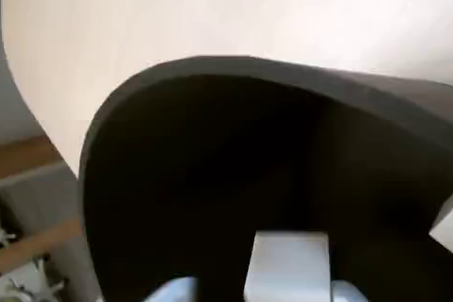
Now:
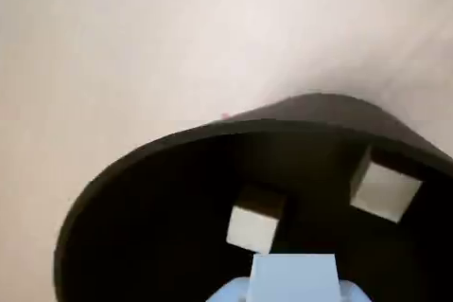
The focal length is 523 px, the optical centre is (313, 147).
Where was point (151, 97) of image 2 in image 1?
[257, 46]
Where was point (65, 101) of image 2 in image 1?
[172, 34]
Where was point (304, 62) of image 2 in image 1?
[423, 41]
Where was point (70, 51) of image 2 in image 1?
out of view
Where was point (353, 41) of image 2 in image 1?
out of view
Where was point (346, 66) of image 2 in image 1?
out of view
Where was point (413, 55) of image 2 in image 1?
out of view
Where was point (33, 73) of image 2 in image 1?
out of view
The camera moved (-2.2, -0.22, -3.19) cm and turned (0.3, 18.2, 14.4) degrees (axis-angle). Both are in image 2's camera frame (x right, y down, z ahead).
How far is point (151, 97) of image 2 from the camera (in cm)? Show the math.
Match in image 1: (257, 46)
Lens distortion: too large to triangulate
Estimated depth ≈ 21.4 cm
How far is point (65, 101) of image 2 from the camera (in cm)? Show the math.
Match in image 1: (172, 34)
Lens distortion: too large to triangulate
Estimated depth ≈ 22.6 cm
